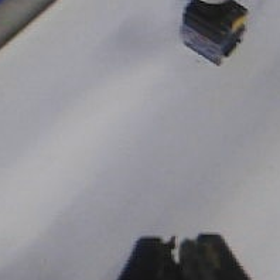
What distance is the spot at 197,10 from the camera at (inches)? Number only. 18.3
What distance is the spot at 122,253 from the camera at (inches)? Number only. 17.0
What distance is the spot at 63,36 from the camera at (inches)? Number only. 20.3
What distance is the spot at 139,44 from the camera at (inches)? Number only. 19.9
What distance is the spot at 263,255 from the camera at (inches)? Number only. 16.6
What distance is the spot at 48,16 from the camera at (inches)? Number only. 20.7
